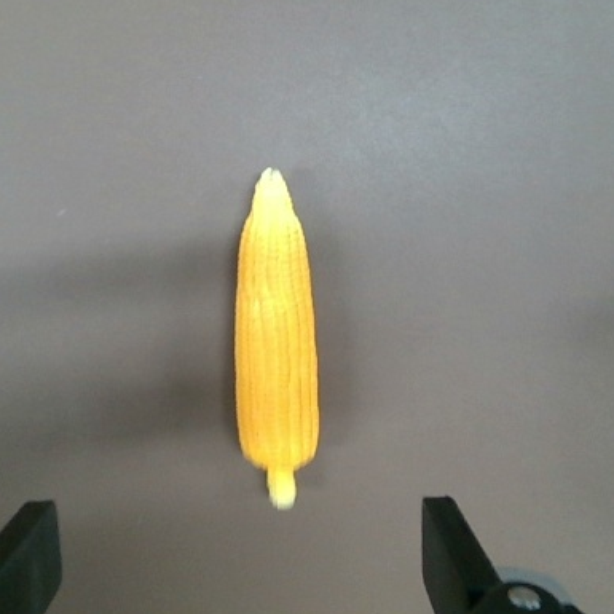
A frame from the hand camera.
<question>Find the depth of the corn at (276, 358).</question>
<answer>36.0 centimetres</answer>
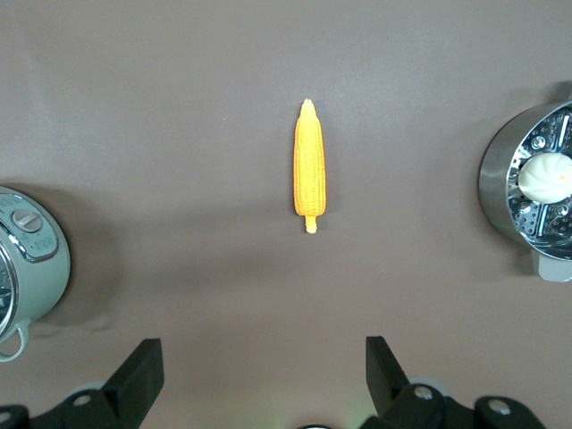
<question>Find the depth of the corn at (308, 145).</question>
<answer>52.3 centimetres</answer>
